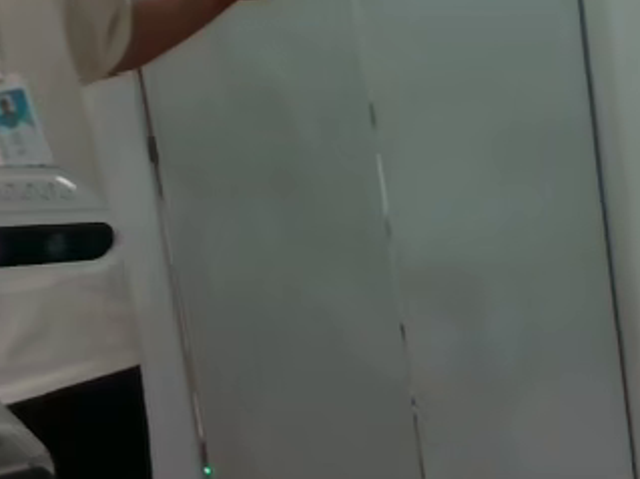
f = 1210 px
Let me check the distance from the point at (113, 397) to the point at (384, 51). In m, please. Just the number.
0.93
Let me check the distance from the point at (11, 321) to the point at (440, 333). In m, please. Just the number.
1.05
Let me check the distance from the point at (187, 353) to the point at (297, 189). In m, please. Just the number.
0.36
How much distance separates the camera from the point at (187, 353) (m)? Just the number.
2.20
